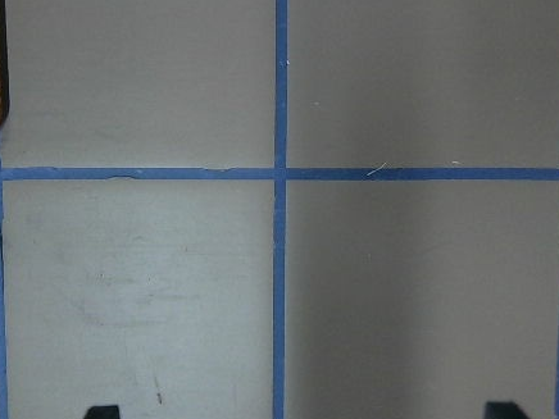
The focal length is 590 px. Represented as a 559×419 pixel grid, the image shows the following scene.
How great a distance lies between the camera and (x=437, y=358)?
51.7 centimetres

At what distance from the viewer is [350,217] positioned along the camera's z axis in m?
0.505

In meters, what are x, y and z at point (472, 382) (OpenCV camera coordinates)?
(0.166, 0.149, 0.519)

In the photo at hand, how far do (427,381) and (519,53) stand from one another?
287mm

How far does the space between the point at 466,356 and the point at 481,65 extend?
0.246 meters

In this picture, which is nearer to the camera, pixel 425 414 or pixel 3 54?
pixel 3 54

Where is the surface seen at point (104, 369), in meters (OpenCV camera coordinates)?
(-0.153, 0.140, 0.513)

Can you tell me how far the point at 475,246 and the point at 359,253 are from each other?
0.097 metres

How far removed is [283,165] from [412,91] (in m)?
0.123

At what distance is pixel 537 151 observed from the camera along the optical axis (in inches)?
19.78

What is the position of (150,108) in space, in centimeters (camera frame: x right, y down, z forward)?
(-10.8, -8.5, 49.4)

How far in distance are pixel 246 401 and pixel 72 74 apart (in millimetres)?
317

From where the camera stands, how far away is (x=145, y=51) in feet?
1.607

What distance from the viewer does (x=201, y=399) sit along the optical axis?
0.517 metres

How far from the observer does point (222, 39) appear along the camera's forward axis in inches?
19.29

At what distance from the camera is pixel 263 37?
49.0cm

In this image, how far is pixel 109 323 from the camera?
20.07 inches

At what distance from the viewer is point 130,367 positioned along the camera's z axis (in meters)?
0.513

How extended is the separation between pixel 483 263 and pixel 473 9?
211 millimetres
